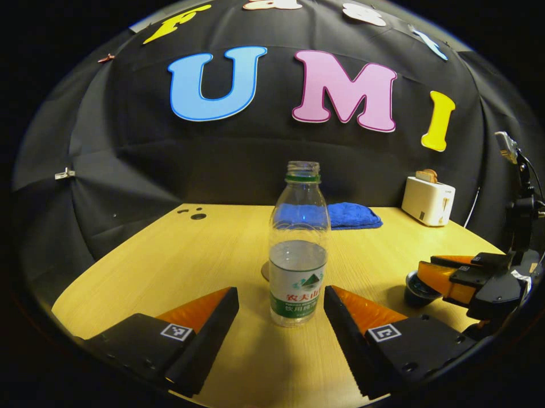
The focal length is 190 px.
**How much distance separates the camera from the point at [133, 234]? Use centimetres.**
51.9 centimetres

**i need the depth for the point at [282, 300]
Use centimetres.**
17.3 centimetres

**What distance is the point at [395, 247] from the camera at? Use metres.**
0.384 metres

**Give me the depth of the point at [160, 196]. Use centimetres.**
61.5 centimetres

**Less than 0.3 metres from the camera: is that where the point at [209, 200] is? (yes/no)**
no

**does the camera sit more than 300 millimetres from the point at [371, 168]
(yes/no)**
yes

